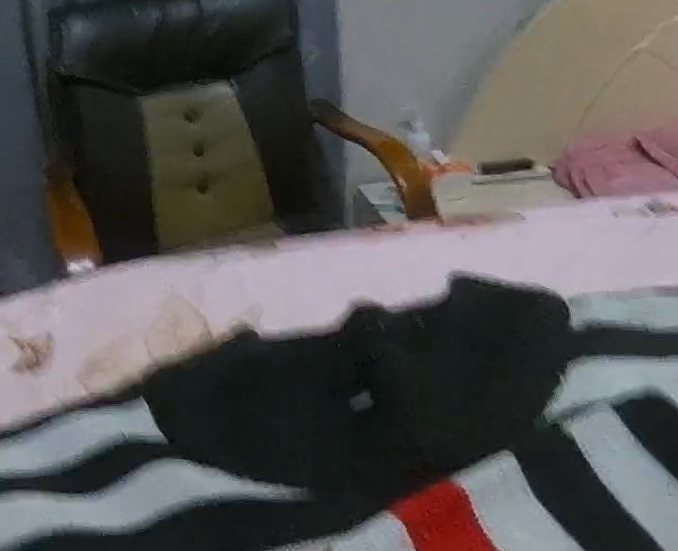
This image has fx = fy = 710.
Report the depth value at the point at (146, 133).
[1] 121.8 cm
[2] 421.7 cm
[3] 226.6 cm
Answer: [1]
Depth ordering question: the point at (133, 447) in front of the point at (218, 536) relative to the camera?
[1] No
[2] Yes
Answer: [1]
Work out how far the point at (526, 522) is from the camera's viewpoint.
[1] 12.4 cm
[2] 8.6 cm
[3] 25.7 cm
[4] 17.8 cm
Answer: [4]
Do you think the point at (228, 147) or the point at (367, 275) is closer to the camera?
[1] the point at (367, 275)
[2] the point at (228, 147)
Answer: [1]
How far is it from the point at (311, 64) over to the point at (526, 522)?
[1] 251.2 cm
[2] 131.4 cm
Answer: [2]
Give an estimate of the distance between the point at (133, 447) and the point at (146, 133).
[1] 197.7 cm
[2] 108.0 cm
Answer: [2]
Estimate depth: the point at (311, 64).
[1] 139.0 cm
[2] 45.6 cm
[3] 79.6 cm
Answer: [1]
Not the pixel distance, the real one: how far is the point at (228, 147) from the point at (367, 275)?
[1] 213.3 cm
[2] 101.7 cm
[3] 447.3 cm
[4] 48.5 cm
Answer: [2]
